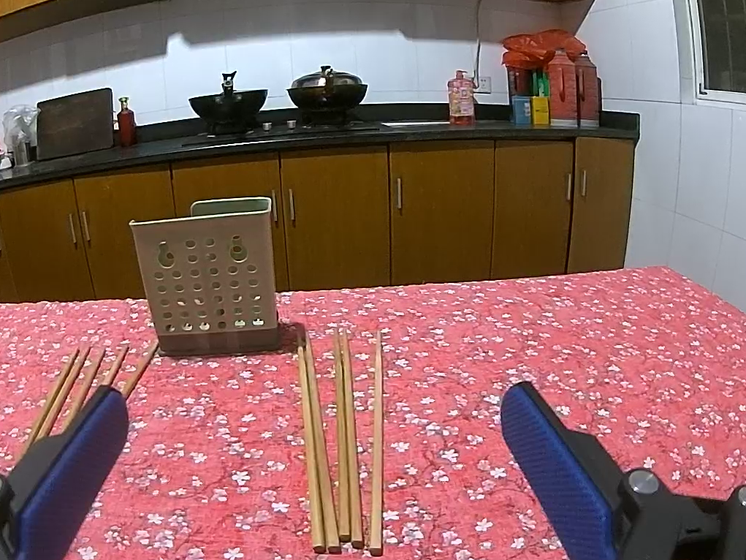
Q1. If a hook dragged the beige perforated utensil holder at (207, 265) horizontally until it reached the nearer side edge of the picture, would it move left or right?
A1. left

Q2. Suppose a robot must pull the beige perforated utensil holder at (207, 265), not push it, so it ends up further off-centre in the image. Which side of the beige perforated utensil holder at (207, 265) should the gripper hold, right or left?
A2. left

